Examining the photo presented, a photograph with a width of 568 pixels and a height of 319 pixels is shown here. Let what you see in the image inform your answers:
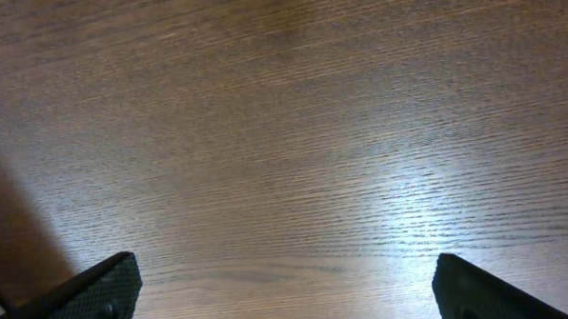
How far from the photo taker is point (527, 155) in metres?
0.167

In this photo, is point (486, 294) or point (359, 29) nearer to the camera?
point (486, 294)

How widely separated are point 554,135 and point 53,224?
0.299 m

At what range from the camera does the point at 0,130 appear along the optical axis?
0.554ft

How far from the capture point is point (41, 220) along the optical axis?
0.647ft

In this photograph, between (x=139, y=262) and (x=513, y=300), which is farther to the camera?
(x=139, y=262)

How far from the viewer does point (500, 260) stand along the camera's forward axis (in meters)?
0.202

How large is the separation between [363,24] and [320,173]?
8.0 centimetres

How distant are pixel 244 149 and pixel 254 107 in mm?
25

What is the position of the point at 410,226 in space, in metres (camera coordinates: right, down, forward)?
(0.078, 0.041, 0.191)

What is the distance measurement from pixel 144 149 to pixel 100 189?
4.2 cm

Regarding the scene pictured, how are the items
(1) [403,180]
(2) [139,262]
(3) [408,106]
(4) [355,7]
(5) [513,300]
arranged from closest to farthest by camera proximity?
(5) [513,300] < (4) [355,7] < (3) [408,106] < (1) [403,180] < (2) [139,262]

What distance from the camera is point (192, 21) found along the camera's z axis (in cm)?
14.0

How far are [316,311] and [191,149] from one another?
0.502 ft

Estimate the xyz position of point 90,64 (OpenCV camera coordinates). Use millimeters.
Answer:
(-96, -47, 151)

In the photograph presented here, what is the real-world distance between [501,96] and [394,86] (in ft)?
0.179

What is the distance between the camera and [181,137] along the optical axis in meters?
0.168

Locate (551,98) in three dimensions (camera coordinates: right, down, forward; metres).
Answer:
(0.133, -0.030, 0.152)

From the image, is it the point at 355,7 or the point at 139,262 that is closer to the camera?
the point at 355,7

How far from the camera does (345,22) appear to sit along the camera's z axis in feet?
0.455

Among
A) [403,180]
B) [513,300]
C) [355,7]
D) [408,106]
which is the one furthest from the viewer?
[403,180]

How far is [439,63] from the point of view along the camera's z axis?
14.6 centimetres

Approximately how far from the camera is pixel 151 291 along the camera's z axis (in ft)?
0.740
